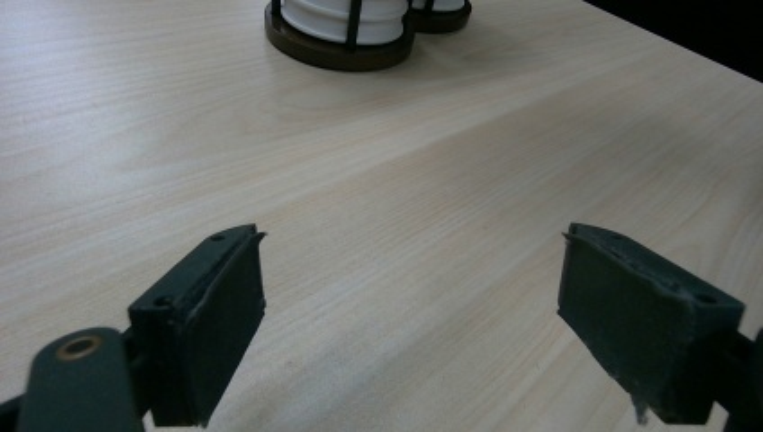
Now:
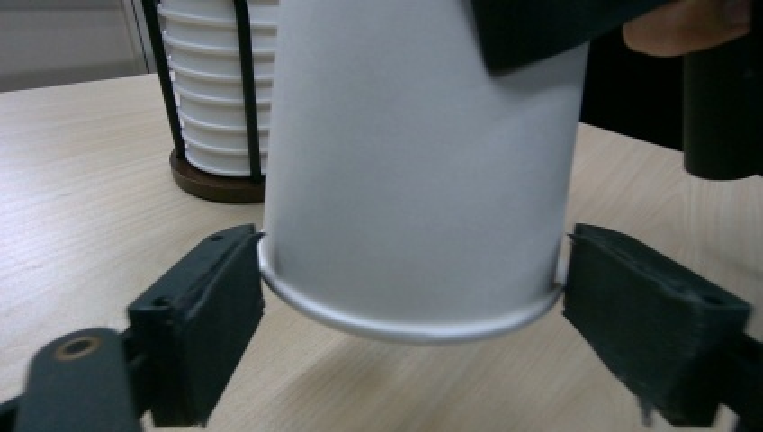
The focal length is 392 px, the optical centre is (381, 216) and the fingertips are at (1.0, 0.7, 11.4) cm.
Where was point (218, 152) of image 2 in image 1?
[317, 10]
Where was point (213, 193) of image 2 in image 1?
[306, 54]
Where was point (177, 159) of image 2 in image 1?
[271, 14]
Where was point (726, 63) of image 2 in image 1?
out of view
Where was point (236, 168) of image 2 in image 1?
[333, 31]
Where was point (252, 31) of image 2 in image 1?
out of view
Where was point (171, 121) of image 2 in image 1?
out of view
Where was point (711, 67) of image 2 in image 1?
out of view
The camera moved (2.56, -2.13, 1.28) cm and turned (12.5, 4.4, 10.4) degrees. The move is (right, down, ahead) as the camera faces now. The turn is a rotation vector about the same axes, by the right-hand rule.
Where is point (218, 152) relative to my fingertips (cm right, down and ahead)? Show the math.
Match in image 1: (317, 10)
Lens distortion: small
Without the rotation = (317, 10) rotated by (-12.5, -4.4, -10.4) degrees = (265, 122)
Parallax in x = 265 - 218 = 47 px
Pixels from centre = 265 - 381 = -116 px
Depth = (focal length * move right - pixels from centre * move ahead) / parallax = (392 * 2.56 - (-116) * 1.28) / 47 = (1003.52 - (-148.48)) / 47 = 1152 / 47 = 24.5 cm
Right of the camera ≈ -10.3 cm
Down from the camera ≈ -4.1 cm
From the fingertips = (right, down, depth) - fingertips = (-10.3, -4.1, 24.5) - (1.0, 0.7, 11.4) = (-11.3, -4.8, 13.1) cm
Is that point where the fingertips would close? no
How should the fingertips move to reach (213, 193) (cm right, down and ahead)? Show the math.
Match in image 1: (306, 54)
Lens distortion: small
Without the rotation = (306, 54) rotated by (-12.5, -4.4, -10.4) degrees = (260, 162)
Parallax in x = 260 - 213 = 47 px
Pixels from centre = 260 - 381 = -121 px
Depth = (focal length * move right - pixels from centre * move ahead) / parallax = (392 * 2.56 - (-121) * 1.28) / 47 = (1003.52 - (-154.88)) / 47 = 1158.4 / 47 = 24.6 cm
Right of the camera = (x - centre x) * depth / focal length = (213 - 381) * 24.6 / 392 = -10.5 cm
Down from the camera = (y - centre y) * depth / focal length = (193 - 216) * 24.6 / 392 = -1.4 cm
From the fingertips = (right, down, depth) - fingertips = (-10.5, -1.4, 24.6) - (1.0, 0.7, 11.4) = (-11.5, -2.1, 13.2) cm
Is that point where the fingertips would close? no
